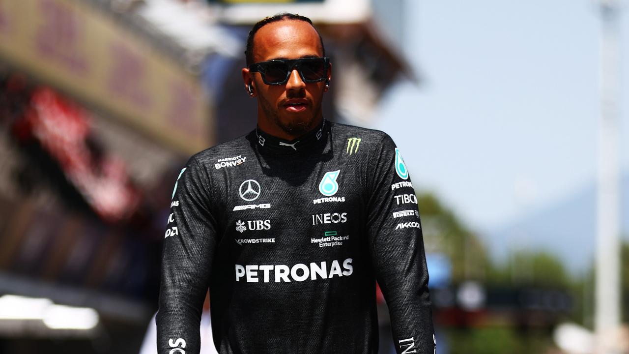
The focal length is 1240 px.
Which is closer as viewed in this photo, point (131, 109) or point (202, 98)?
point (131, 109)

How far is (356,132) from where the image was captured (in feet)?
12.7

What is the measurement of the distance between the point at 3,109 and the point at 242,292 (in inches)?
583

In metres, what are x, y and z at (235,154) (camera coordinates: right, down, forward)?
(-0.25, -0.07, 3.84)

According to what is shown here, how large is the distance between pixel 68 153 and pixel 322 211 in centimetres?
1637

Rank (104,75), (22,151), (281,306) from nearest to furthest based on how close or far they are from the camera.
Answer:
(281,306), (22,151), (104,75)

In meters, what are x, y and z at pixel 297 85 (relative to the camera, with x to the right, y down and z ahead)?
(-0.05, -0.27, 3.63)

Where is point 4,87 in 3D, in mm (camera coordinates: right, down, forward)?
(-4429, -1282, 17719)

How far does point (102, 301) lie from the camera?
934 inches

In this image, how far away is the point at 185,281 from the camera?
12.1ft

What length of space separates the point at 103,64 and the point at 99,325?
20.7 ft

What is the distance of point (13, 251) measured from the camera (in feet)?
61.9

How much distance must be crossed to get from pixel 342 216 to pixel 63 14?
17274 mm

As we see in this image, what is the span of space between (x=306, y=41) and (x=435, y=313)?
40733mm

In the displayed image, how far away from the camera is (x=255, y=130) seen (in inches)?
154

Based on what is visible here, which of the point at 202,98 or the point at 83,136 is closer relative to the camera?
the point at 83,136

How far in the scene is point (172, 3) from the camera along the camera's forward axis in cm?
2536

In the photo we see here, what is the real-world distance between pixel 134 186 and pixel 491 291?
1018 inches

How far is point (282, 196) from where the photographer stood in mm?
3709

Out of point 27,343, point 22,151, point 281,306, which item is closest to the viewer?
point 281,306

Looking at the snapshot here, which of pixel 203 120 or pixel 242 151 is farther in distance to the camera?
pixel 203 120

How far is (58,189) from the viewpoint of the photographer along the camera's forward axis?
20.0 metres

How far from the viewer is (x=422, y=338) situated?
3.58 meters
